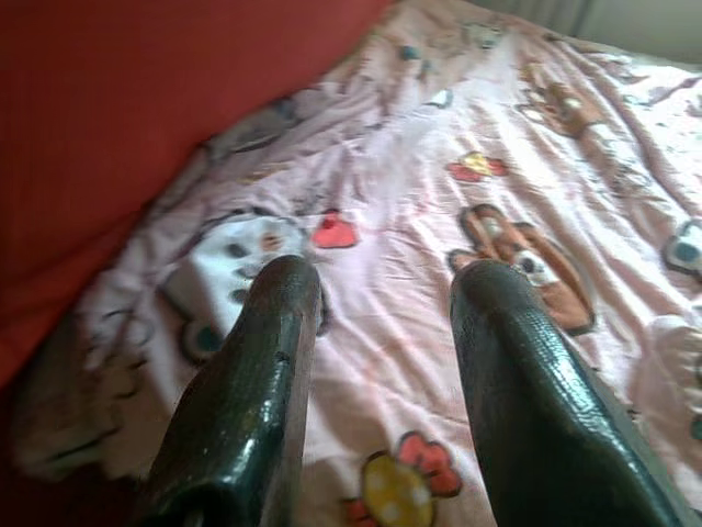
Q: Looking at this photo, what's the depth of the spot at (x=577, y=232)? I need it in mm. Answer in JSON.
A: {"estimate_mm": 613}
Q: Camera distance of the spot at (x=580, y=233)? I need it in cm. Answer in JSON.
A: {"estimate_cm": 61.2}
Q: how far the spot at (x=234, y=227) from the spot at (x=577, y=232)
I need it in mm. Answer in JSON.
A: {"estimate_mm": 465}
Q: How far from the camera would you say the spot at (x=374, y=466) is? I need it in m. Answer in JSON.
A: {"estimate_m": 0.364}
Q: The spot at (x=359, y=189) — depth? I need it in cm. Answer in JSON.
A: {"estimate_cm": 59.1}
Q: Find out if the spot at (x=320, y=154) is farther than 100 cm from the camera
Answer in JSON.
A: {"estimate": false}
